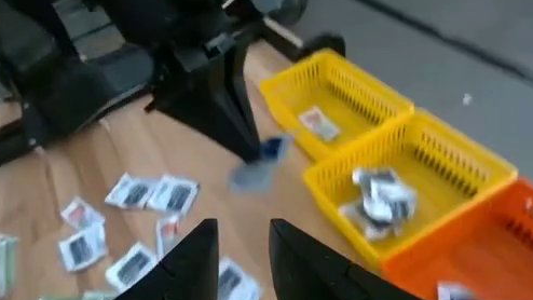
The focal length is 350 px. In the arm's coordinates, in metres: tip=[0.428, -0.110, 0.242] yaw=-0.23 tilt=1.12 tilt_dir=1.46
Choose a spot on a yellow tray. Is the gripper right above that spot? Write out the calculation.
Yellow tray: pixel (456, 173)
Spot straight below the gripper: below the image
Error right in the image ≈ 0.187 m
Error up in the image ≈ 0.179 m
Image right, in the arm's axes = (cos(yaw), sin(yaw)) = (cos(-0.23), sin(-0.23)) = (0.974, -0.228)
Image up, in the arm's axes = (-sin(yaw), cos(yaw)) = (0.228, 0.974)
Move = error right * image right + error up * image up = 0.187 * (0.974, -0.228) + 0.179 * (0.228, 0.974) = (0.223, 0.132) m
Goal = tip + move = (0.428, -0.110) + (0.223, 0.132) = (0.651, 0.022) m
Length of the move = sqrt(0.223^2 + 0.132^2) = 0.259 m
Lined up (within 0.02 m)? 0.259 >= 0.02, so no
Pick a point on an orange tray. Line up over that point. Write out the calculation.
Orange tray: pixel (487, 251)
Spot straight below the gripper: below the image
Error right in the image ≈ 0.185 m
Error up in the image ≈ 0.103 m
Image right, in the arm's axes = (cos(yaw), sin(yaw)) = (cos(-0.23), sin(-0.23)) = (0.974, -0.228)
Image up, in the arm's axes = (-sin(yaw), cos(yaw)) = (0.228, 0.974)
Move = error right * image right + error up * image up = 0.185 * (0.974, -0.228) + 0.103 * (0.228, 0.974) = (0.204, 0.058) m
Goal = tip + move = (0.428, -0.110) + (0.204, 0.058) = (0.632, -0.052) m
Length of the move = sqrt(0.204^2 + 0.058^2) = 0.212 m
Lined up already (within 0.02 m)? 0.212 >= 0.02, so no
